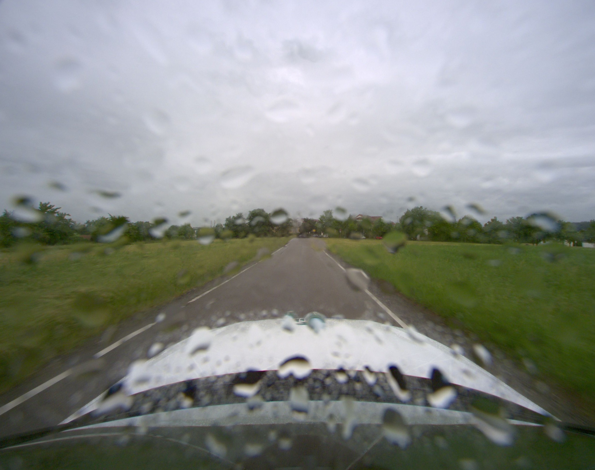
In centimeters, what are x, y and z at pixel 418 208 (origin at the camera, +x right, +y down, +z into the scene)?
(3613, -756, 6897)

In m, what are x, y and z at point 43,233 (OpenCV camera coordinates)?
(-48.75, -0.11, 42.13)

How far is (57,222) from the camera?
1738 inches

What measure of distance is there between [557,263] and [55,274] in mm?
19226

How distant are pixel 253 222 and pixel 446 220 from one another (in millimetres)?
58766

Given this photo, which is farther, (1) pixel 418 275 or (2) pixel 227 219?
(2) pixel 227 219

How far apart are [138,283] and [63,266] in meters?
9.68

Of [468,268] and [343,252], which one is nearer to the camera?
[468,268]

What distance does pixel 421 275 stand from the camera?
671 centimetres

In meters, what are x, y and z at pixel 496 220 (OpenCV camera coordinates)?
(55.26, -3.57, 63.24)

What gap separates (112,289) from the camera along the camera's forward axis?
15.7 ft

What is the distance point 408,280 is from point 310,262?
20.8 feet

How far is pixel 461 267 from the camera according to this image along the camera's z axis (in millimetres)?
6969

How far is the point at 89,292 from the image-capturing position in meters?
4.77

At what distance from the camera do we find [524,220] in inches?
2439

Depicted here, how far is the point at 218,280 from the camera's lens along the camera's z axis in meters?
7.78

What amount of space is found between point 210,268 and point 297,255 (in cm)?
888

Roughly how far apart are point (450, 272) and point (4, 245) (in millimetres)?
57969

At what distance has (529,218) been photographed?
199ft

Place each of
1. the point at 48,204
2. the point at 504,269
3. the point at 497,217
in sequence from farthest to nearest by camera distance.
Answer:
the point at 497,217 → the point at 48,204 → the point at 504,269

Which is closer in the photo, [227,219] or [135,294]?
[135,294]

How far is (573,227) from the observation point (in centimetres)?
6016

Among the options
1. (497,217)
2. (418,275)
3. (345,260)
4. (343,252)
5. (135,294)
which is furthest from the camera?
(497,217)
